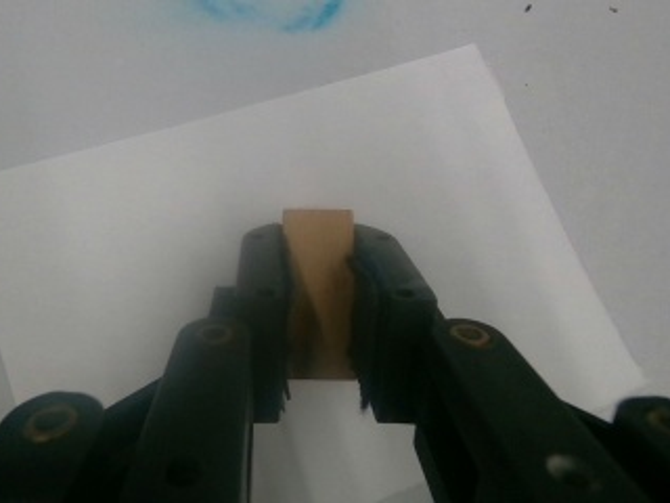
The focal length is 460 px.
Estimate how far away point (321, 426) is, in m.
0.110
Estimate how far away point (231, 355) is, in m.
0.068
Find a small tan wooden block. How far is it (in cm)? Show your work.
Pixel: (317, 227)
Edge pixels: (318, 210), (318, 378)
Size in pixels = 378 - 210 = 168 px
Real size: about 3.5 cm
Distance = focal length * real size / size in pixels = 460 * 3.5 / 168 = 9.6 cm
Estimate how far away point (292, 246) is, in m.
0.093
